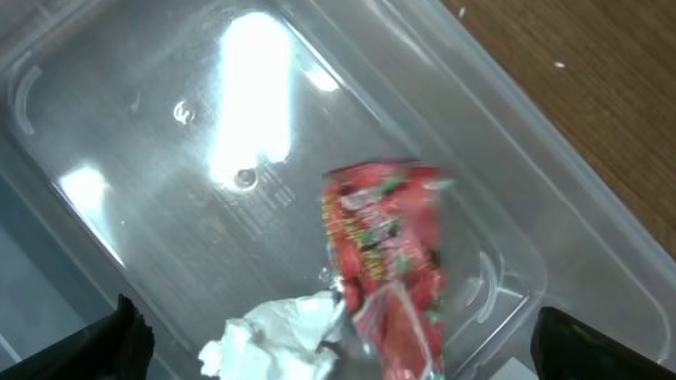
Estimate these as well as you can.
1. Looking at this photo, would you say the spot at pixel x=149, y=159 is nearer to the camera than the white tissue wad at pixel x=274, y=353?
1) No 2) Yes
1) No
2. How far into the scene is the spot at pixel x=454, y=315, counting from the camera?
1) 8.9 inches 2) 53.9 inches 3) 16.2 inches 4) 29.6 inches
1) 8.9 inches
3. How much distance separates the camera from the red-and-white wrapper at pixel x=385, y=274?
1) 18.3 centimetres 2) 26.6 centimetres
1) 18.3 centimetres
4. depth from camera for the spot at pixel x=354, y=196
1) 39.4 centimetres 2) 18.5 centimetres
2) 18.5 centimetres
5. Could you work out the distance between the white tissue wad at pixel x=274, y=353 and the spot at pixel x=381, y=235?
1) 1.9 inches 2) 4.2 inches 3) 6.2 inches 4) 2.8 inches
4) 2.8 inches
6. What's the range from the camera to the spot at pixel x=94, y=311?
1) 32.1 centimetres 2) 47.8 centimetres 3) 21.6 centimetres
3) 21.6 centimetres
